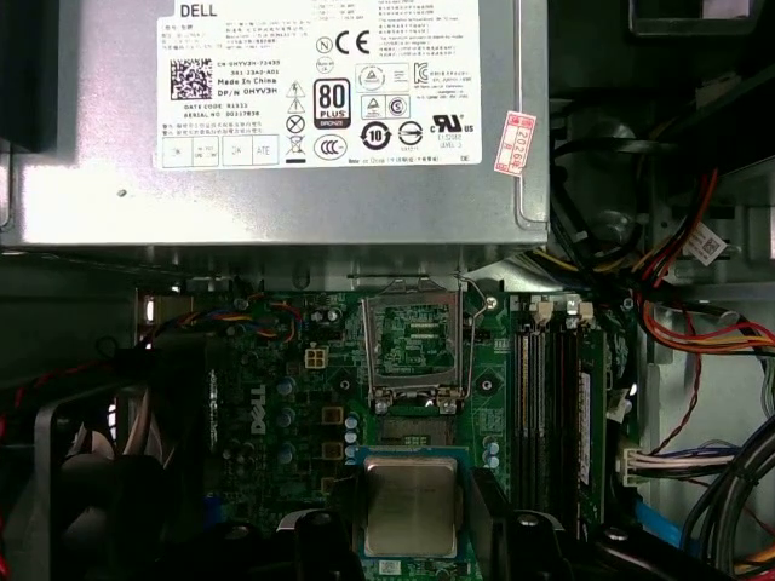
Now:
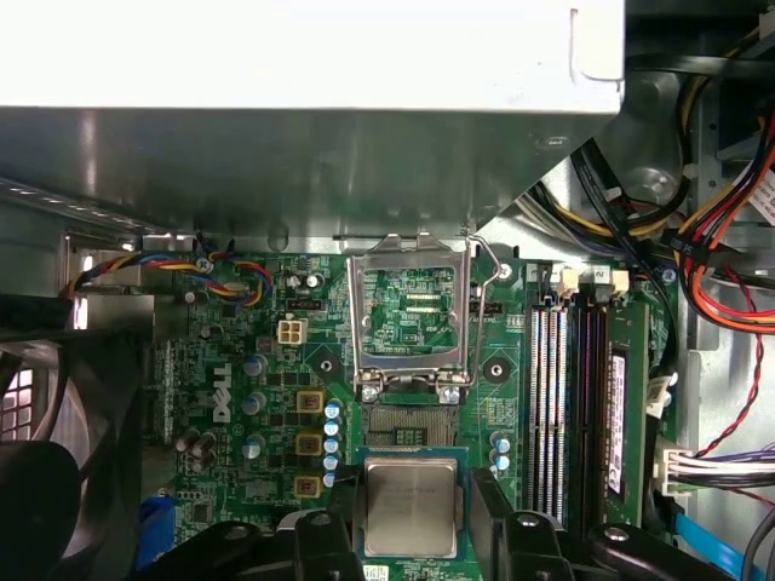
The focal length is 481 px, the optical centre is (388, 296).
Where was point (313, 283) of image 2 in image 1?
[332, 317]
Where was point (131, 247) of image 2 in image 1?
[178, 288]
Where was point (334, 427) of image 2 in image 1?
[353, 436]
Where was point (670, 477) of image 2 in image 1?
[629, 471]
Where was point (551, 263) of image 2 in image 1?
[530, 295]
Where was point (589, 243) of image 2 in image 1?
[560, 278]
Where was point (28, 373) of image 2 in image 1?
[115, 400]
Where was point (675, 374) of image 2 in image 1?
[634, 385]
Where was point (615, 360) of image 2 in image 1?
[583, 375]
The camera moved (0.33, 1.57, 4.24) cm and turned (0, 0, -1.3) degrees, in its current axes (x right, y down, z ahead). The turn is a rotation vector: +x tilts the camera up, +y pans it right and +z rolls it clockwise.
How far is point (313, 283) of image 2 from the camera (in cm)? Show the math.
In image 1: (332, 317)
Lens distortion: small
Corrected for the turn = (332, 317) rotated by (0, 0, 1.3) degrees = (332, 316)
Parallax in y = 316 - 283 = 33 px
Pixels from centre = 316 - 296 = 20 px
Depth = (focal length * move down - pixels from centre * move ahead) / parallax = (481 * 1.57 - 20 * 4.24) / 33 = (755.17 - 84.8) / 33 = 670.37 / 33 = 20.3 cm
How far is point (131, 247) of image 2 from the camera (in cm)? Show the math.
In image 1: (178, 288)
Lens distortion: small
Corrected for the turn = (178, 288) rotated by (0, 0, 1.3) degrees = (178, 283)
Parallax in x = 178 - 131 = 47 px
Pixels from centre = 178 - 388 = -210 px
Depth = (focal length * move right - pixels from centre * move ahead) / parallax = (481 * 0.33 - (-210) * 4.24) / 47 = (158.73 - (-890.4)) / 47 = 1049.13 / 47 = 22.3 cm
